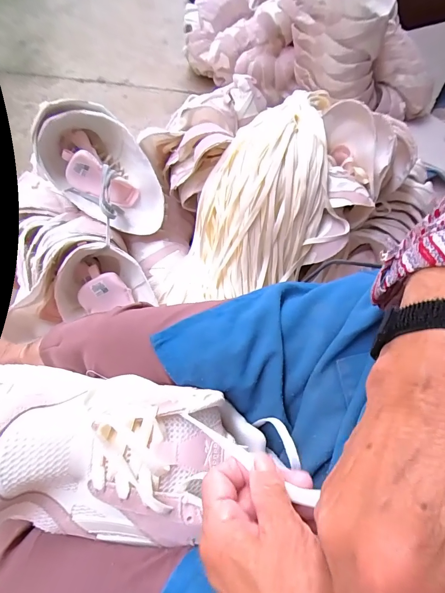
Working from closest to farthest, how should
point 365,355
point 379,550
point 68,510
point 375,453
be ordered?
1. point 379,550
2. point 375,453
3. point 68,510
4. point 365,355

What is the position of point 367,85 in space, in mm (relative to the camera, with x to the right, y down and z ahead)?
(381, -551, 875)

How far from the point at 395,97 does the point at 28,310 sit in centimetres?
104.8

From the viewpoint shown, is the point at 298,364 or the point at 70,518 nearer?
the point at 70,518

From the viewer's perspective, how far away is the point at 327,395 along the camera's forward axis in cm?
29.5

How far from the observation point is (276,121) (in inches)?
20.71

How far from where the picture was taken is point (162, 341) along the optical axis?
1.002 feet

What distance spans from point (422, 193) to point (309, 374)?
0.604 m

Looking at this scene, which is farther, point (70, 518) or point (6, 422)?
point (70, 518)

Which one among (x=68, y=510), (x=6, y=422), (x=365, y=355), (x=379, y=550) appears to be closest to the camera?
(x=379, y=550)

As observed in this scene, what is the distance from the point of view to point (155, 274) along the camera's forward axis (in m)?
0.632

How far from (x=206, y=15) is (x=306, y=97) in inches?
31.93

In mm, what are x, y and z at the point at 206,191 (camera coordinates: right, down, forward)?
(-27, -176, 561)

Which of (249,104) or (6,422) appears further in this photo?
(249,104)

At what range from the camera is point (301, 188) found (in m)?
0.490

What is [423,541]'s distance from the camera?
0.119 metres

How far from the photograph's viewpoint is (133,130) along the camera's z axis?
3.327 ft

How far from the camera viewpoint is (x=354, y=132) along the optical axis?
55.3 centimetres

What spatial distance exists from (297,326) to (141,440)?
6.61 inches

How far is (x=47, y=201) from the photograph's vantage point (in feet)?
2.276

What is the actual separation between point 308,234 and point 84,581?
0.474 meters

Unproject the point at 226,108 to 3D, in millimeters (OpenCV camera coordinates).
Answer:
(10, -429, 763)

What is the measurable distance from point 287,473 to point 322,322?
0.457ft
